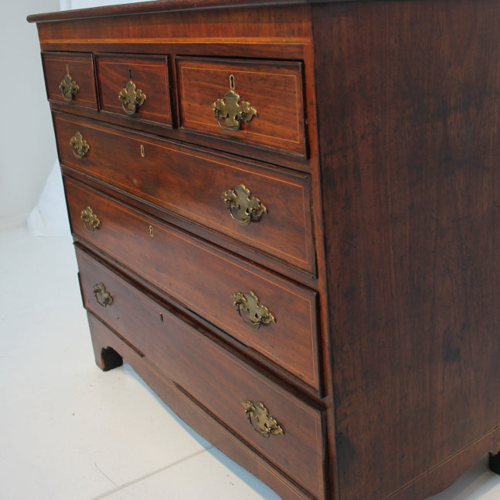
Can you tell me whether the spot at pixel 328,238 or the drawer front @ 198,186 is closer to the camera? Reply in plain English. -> I'd say the spot at pixel 328,238.
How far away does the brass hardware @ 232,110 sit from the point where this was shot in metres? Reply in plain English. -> The brass hardware @ 232,110 sits about 1.88 m away.
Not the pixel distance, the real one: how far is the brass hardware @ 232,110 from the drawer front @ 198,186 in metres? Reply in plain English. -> They're about 0.25 m apart.
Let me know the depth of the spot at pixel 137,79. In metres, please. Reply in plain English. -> That's 2.18 m.
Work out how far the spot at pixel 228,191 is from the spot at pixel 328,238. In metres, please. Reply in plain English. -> ~0.27 m
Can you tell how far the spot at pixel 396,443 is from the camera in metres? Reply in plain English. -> Depth: 2.03 m.
